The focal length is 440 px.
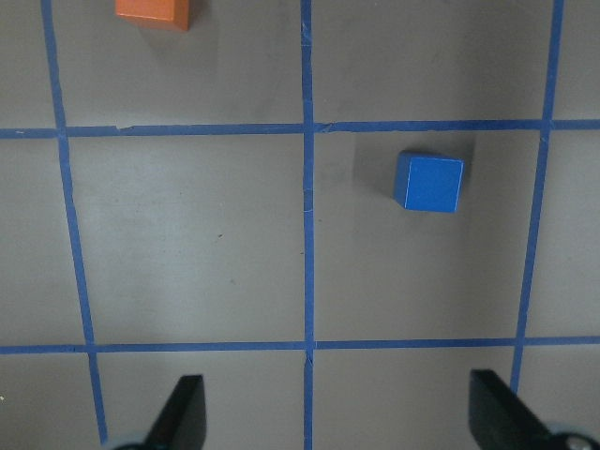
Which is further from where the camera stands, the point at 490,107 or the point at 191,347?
the point at 191,347

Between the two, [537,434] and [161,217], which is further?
[161,217]

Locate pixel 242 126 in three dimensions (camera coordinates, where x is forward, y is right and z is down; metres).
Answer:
(0.434, -0.059, -0.099)

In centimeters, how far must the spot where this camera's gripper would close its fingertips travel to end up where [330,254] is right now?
30.8

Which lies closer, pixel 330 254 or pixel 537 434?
pixel 537 434

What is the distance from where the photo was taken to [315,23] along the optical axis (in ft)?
1.353

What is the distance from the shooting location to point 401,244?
464 millimetres

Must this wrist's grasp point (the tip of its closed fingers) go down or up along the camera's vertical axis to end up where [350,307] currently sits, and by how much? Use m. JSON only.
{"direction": "down", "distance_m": 0.034}

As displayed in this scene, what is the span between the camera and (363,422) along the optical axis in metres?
0.516

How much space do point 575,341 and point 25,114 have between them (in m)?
0.635

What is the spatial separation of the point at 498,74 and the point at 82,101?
1.339 ft

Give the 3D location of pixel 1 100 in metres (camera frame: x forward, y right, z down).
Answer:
(0.426, -0.296, -0.122)

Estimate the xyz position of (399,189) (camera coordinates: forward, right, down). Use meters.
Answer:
(0.426, 0.096, -0.034)

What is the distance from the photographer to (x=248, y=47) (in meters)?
0.417

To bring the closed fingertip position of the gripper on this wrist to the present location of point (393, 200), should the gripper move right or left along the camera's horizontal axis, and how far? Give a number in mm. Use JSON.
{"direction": "right", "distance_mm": 83}

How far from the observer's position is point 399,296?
0.479 metres

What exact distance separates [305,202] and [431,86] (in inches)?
6.64

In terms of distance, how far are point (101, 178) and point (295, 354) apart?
11.08 inches

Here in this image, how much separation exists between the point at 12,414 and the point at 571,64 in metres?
0.720

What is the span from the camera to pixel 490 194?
452 mm

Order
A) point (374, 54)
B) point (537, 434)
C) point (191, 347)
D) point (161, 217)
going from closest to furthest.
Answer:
point (537, 434) < point (374, 54) < point (161, 217) < point (191, 347)

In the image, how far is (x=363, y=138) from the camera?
43.8 centimetres

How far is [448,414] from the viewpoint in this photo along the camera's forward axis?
515mm

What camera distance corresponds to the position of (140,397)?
507mm

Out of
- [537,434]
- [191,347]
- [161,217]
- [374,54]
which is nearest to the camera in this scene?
[537,434]

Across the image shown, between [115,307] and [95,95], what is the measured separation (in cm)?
22.4

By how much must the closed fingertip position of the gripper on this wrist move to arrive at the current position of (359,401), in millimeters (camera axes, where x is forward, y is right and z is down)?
(349, 55, 149)
